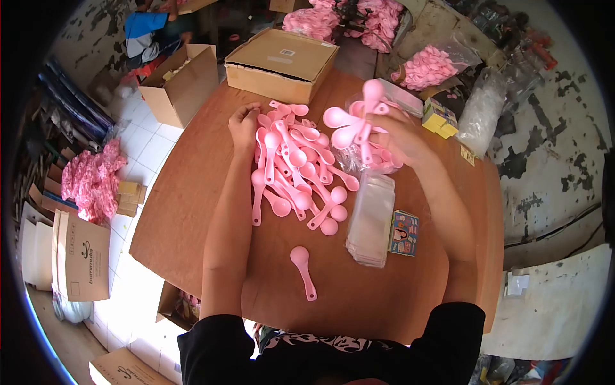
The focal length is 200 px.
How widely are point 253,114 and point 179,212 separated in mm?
261

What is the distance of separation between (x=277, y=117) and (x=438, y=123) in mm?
543

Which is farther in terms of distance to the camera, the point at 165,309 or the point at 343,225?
the point at 165,309

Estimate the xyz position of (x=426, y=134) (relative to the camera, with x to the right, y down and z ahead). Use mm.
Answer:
(388, -221, 594)

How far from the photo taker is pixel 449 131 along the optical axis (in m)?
0.573

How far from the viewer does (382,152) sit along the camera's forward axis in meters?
0.475

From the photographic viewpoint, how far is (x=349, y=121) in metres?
0.315

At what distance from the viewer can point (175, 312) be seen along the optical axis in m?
0.755

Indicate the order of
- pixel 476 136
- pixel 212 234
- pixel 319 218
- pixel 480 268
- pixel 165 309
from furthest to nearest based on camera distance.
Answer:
pixel 165 309 → pixel 476 136 → pixel 480 268 → pixel 319 218 → pixel 212 234

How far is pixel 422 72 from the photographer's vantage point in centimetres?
55.3

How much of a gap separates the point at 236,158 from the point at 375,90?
0.279 meters

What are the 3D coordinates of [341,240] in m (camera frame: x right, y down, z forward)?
(0.054, 0.090, 0.412)

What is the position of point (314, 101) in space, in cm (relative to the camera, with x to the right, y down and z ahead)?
(-0.5, -28.1, 53.4)

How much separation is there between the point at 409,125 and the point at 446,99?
89.0cm

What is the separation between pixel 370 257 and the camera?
1.281ft

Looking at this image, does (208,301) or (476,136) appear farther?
(476,136)

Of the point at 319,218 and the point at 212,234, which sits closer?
the point at 212,234

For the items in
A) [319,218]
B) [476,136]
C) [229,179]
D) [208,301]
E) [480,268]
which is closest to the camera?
[208,301]

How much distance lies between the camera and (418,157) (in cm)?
27.8

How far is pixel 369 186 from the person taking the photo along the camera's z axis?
1.460 ft

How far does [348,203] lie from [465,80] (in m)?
0.982

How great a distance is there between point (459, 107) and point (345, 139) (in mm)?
1033

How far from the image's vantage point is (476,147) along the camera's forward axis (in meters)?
0.599
